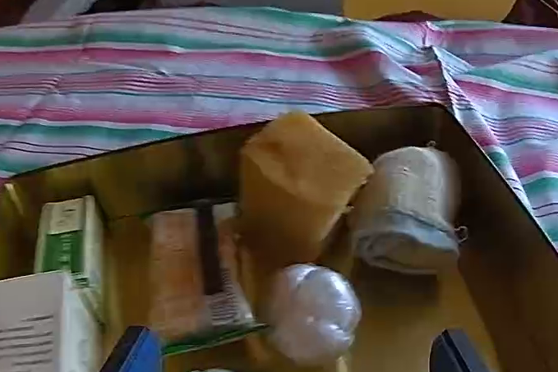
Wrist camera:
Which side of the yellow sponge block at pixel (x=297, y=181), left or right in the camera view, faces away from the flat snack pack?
Right
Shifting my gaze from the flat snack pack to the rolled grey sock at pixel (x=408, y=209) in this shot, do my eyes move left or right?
Right
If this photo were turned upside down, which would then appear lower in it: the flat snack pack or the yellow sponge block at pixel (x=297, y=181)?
The yellow sponge block
